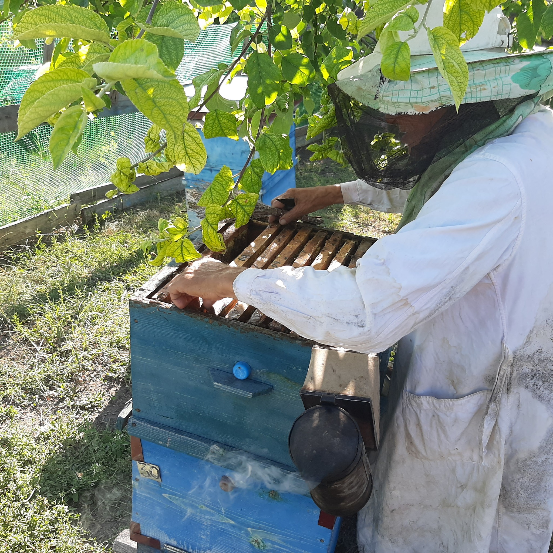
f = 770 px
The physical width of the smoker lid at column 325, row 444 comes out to 116 mm.
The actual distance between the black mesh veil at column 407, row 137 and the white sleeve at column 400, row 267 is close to 273 mm.
